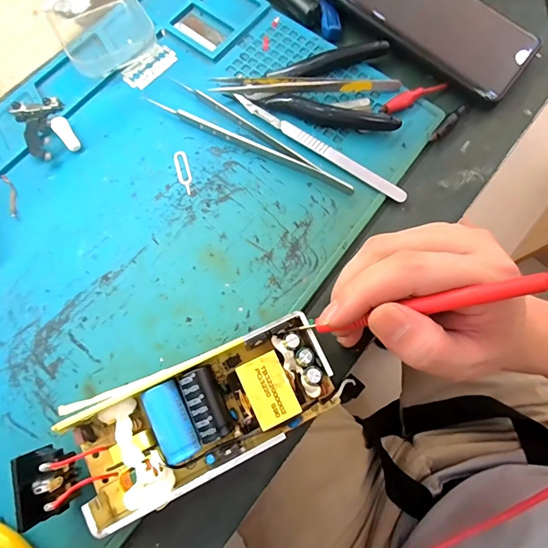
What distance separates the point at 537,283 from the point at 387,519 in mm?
322

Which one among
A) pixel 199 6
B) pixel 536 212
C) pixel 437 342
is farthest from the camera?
pixel 536 212

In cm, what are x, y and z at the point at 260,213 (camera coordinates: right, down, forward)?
(-0.8, -3.9, 24.7)

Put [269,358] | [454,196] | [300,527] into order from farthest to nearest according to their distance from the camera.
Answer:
1. [300,527]
2. [454,196]
3. [269,358]

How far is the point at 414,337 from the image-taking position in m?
0.166

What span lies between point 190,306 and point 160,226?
0.185ft

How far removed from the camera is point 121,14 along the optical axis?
0.939 feet

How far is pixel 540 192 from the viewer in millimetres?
1192

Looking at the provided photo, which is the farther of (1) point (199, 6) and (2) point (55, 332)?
(1) point (199, 6)

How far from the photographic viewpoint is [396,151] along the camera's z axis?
26.2 cm

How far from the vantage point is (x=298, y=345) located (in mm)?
202

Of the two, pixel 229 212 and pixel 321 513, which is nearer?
pixel 229 212

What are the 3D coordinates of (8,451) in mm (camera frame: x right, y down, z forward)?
(-141, 95, 202)

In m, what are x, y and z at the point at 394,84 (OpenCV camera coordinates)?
(0.087, -0.136, 0.273)

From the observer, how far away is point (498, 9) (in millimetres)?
293

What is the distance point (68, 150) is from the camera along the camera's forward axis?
0.830ft

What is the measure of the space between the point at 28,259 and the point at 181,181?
106 mm

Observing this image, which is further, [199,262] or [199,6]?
[199,6]

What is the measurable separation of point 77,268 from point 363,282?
0.172 metres

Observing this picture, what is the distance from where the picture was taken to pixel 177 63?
0.279 m

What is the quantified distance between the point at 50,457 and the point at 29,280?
10.7cm

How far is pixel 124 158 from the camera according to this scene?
0.842 ft

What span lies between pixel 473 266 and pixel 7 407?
25.2cm
